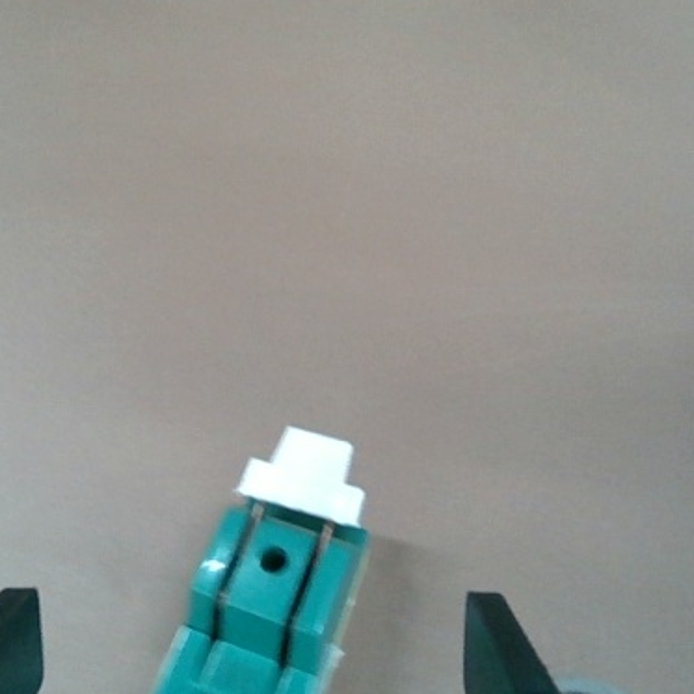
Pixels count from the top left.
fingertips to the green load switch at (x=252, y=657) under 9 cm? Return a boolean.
true
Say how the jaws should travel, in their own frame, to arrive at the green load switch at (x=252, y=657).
0.3 cm to the left, 2.9 cm down, 4.3 cm forward
